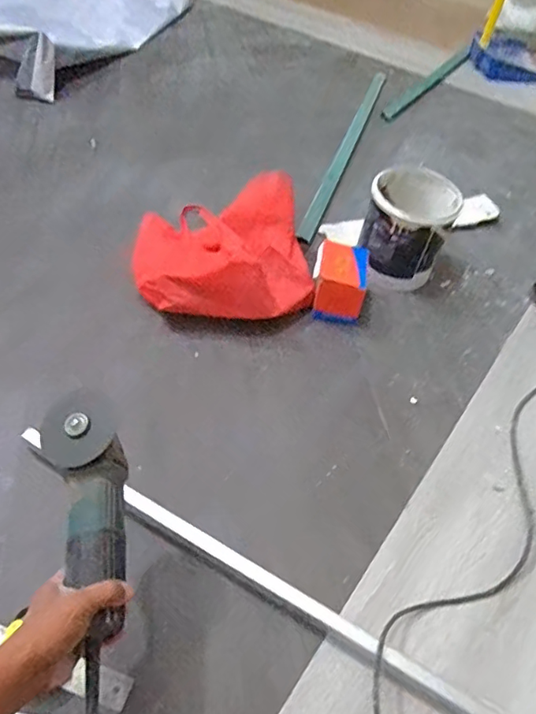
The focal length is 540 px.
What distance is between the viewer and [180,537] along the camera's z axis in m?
0.754

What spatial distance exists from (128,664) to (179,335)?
0.558 metres

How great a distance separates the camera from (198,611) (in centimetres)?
72.3

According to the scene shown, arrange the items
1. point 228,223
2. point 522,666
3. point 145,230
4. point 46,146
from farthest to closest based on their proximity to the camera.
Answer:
point 46,146 → point 145,230 → point 228,223 → point 522,666

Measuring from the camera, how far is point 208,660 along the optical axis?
27.33 inches

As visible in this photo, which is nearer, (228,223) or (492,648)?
(492,648)

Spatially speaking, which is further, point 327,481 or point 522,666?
point 327,481

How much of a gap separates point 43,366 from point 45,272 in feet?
0.870

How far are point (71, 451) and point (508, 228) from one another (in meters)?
1.092

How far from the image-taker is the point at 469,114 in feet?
5.461

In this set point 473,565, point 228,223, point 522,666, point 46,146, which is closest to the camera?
point 522,666

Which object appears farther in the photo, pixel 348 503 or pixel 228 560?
pixel 348 503

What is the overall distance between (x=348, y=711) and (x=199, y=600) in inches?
8.90

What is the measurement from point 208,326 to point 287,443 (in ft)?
0.924

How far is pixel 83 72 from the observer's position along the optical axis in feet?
5.257

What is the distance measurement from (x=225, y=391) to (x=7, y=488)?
38.1 centimetres

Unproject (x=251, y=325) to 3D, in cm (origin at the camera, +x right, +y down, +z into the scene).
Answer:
(-3.3, -6.1, 106.4)

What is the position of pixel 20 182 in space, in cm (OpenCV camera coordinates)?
(-62.8, -44.4, 138.4)

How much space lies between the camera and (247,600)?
2.412 ft

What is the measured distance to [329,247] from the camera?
3.486 ft

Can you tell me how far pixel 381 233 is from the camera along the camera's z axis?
106.7 cm

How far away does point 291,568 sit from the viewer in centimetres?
78.9

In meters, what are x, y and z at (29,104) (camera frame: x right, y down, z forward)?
(-0.674, -0.714, 1.539)
